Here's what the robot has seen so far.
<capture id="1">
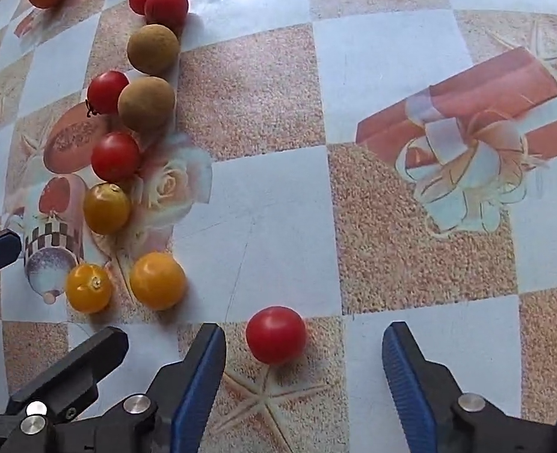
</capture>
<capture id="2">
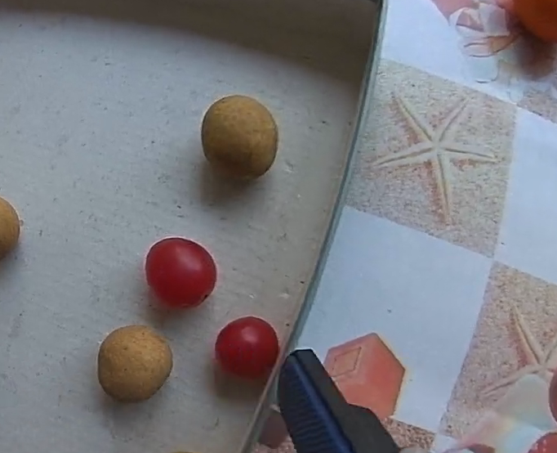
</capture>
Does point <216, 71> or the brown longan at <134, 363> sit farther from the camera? Point <216, 71>.
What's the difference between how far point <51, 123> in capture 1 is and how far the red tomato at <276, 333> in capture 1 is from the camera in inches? 2.6 in.
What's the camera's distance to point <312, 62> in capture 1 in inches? 5.8 in.
